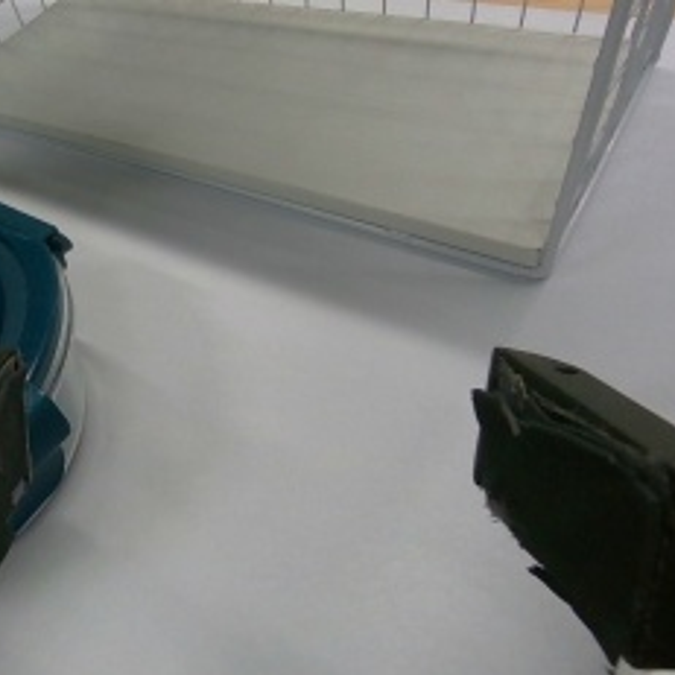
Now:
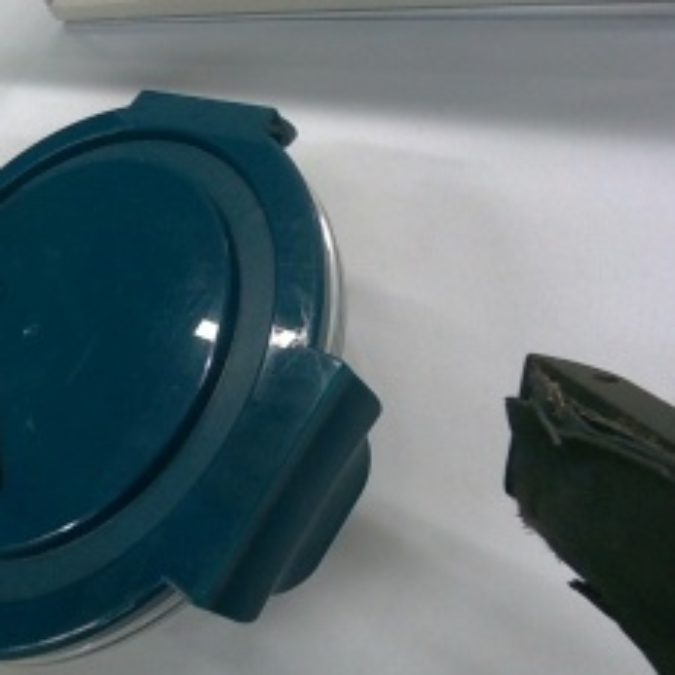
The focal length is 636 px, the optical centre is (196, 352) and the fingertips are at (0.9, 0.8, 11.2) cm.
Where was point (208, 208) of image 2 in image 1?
out of view
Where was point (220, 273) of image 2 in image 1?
out of view
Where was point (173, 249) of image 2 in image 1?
out of view
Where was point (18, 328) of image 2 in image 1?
out of view
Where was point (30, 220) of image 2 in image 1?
out of view
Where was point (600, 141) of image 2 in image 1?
[284, 293]
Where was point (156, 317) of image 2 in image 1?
out of view
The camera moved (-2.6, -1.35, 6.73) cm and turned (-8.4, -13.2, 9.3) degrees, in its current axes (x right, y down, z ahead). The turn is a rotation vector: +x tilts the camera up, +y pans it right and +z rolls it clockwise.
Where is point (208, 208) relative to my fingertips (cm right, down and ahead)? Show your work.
Same point in image 1: out of view, so can't triangulate
Depth by eye ~ 14.7 cm
Right of the camera = (x - centre x) * depth / focal length = (208 - 196) * 14.7 / 636 = 0.3 cm
Down from the camera = (y - centre y) * depth / focal length = (208 - 352) * 14.7 / 636 = -3.3 cm
Offset = (right, down, depth) - fingertips = (0.3, -3.3, 14.7) - (0.9, 0.8, 11.2) = (-0.6, -4.1, 3.5) cm
If I closed now, would that point be between the fingertips? no
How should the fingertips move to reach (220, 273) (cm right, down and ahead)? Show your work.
Same point in image 1: out of view, so can't triangulate
Depth by eye ~ 13.7 cm
Right of the camera = (x - centre x) * depth / focal length = (220 - 196) * 13.7 / 636 = 0.5 cm
Down from the camera = (y - centre y) * depth / focal length = (273 - 352) * 13.7 / 636 = -1.7 cm
Offset = (right, down, depth) - fingertips = (0.5, -1.7, 13.7) - (0.9, 0.8, 11.2) = (-0.4, -2.5, 2.5) cm
If I closed now, would that point be between the fingertips? no
